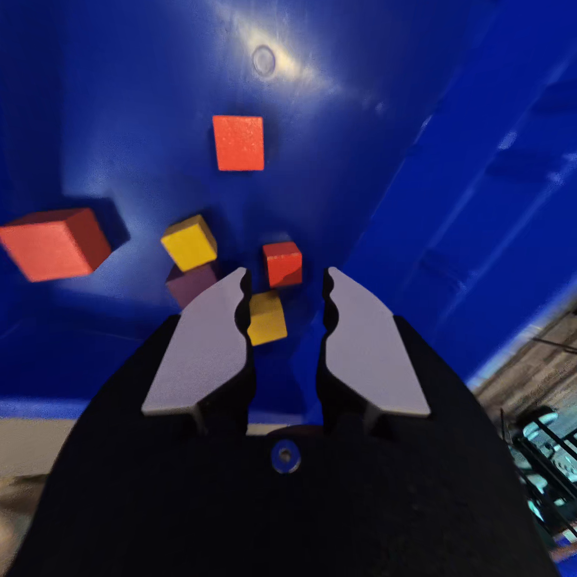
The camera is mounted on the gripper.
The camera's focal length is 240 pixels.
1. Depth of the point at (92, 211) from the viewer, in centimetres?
The depth is 12.5 centimetres.
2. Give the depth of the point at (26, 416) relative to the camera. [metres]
Close to 0.123 metres.
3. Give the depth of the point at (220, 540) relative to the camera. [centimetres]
I'd estimate 3.9 centimetres.
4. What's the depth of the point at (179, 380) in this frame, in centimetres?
I'd estimate 6.8 centimetres.
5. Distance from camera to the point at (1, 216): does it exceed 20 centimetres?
no
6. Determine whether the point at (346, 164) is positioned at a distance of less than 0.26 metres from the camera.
yes
